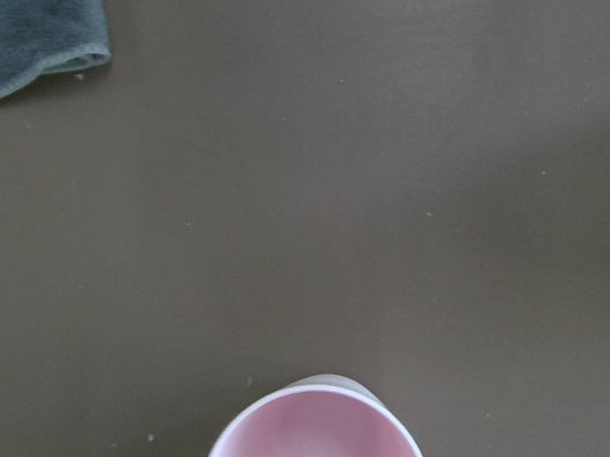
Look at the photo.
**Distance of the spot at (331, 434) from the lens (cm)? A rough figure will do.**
25

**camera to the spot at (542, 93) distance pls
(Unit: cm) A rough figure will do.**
26

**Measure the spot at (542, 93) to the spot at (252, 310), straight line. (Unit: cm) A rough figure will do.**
18

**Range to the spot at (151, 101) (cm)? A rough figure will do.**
28

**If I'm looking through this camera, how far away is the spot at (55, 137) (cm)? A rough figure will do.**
28

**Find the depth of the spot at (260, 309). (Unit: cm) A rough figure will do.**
27

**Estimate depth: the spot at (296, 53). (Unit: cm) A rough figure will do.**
28

